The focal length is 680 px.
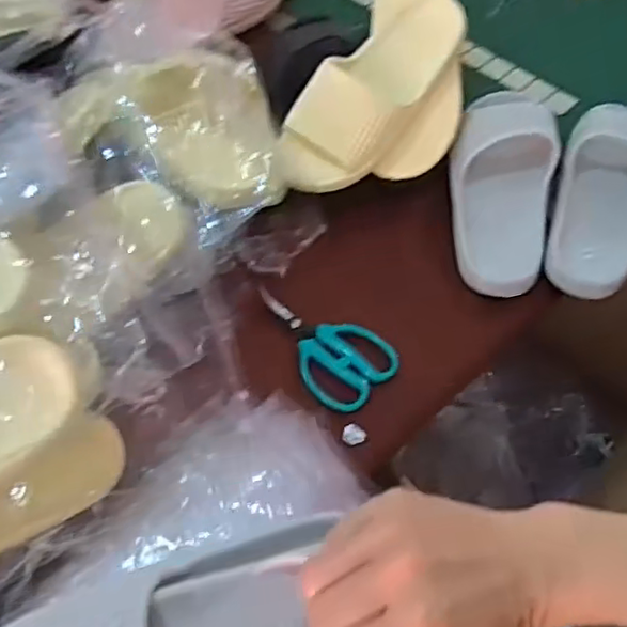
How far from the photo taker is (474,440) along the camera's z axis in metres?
1.029

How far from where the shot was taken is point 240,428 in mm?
577

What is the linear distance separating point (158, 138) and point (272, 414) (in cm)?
27.1

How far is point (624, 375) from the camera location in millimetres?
864

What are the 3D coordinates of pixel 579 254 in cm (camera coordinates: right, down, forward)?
(26.5, -5.8, 67.7)

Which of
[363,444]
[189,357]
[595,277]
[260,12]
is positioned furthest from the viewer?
[260,12]

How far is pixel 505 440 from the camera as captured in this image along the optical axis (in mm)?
1028

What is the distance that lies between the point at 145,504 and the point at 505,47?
35.16 inches

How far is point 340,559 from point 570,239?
500 millimetres

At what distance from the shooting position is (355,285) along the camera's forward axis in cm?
65.8

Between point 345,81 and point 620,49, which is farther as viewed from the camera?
point 620,49

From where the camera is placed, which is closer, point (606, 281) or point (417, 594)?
point (417, 594)

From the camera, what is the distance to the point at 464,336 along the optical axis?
667 millimetres

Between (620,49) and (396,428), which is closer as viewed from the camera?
(396,428)

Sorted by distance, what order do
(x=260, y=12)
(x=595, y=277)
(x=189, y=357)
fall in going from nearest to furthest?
(x=189, y=357) → (x=595, y=277) → (x=260, y=12)

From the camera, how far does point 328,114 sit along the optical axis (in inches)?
27.77

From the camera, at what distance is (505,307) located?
0.701 m

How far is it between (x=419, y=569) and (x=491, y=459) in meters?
0.802

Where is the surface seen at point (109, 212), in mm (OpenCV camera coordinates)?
(-172, -85, 586)

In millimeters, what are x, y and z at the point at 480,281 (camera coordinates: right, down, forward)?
(170, -32, 695)

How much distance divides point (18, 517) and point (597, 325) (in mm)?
715

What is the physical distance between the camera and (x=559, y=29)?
1058 mm

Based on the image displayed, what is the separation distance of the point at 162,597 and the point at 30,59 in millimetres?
543
